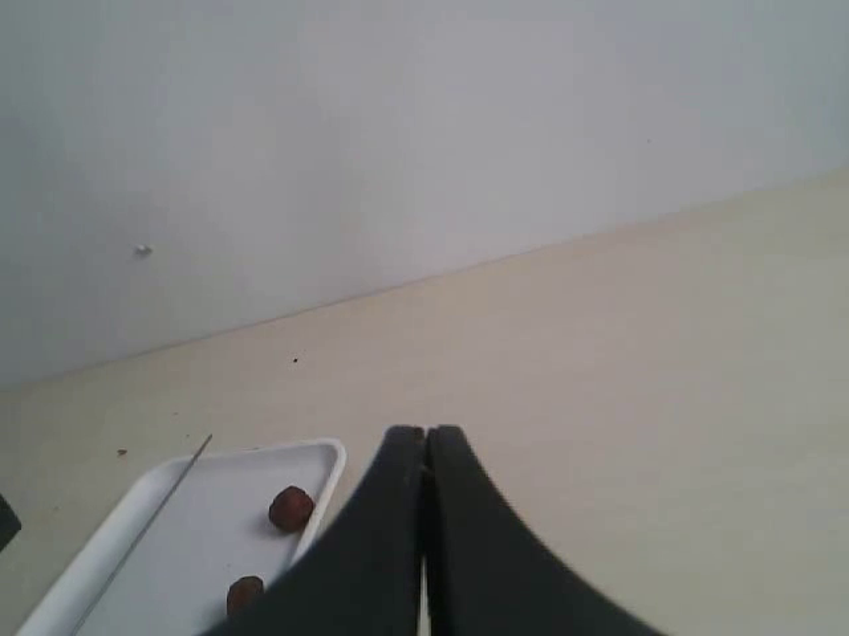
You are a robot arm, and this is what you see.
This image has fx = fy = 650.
fingertip distance (the tray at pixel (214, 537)): 38.0 centimetres
